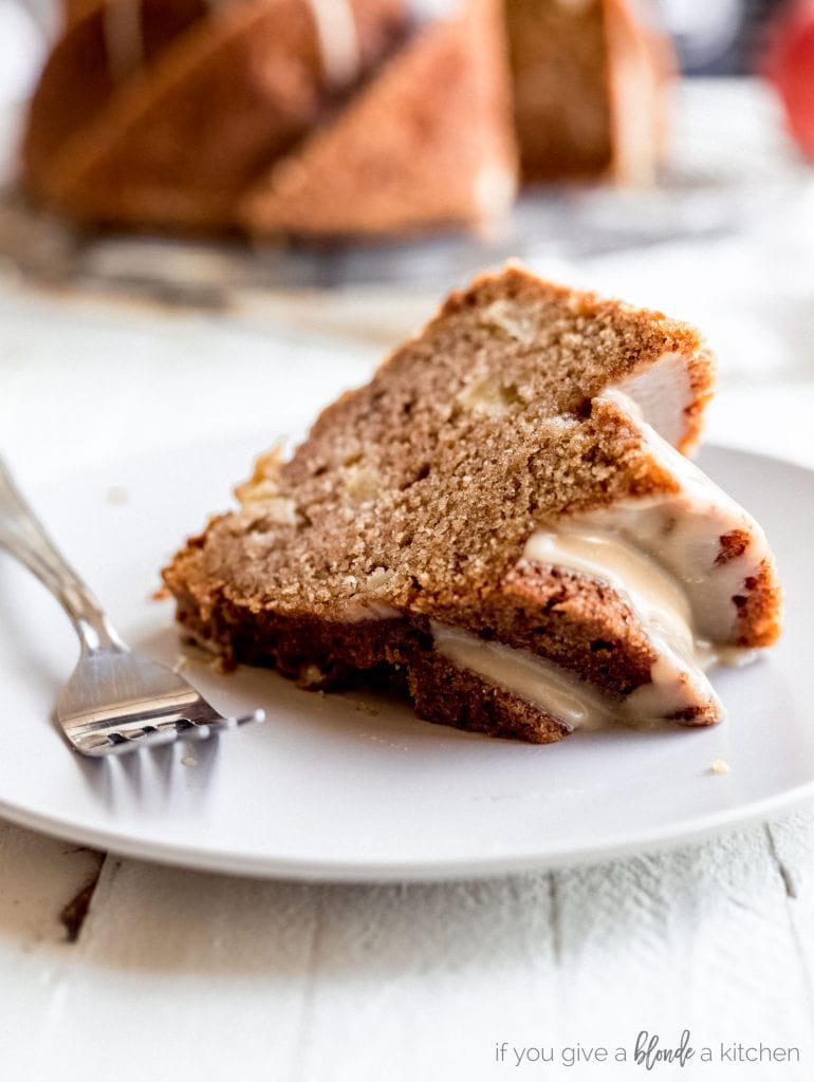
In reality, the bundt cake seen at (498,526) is 0.105 m wide.
